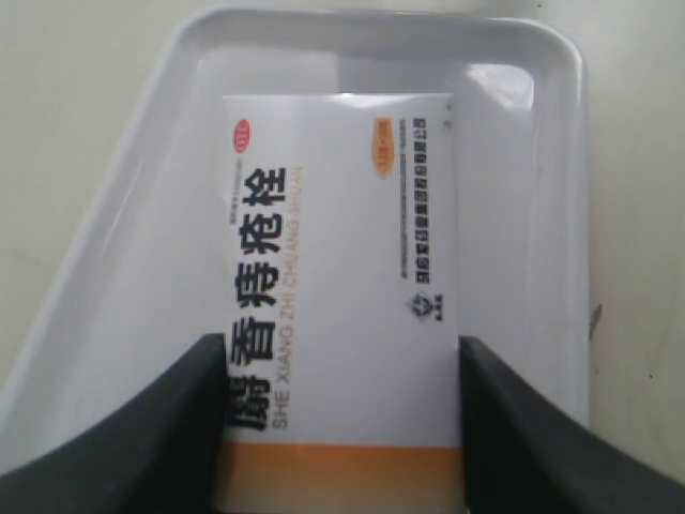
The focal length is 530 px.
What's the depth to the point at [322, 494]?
3.9 inches
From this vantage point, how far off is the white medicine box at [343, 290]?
4.3 inches
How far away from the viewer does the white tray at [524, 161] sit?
8.6 inches
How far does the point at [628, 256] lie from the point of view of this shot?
7.7 inches
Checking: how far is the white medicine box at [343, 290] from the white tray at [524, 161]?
5.5 inches
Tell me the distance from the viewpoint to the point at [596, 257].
7.8 inches
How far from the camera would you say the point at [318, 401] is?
4.1 inches
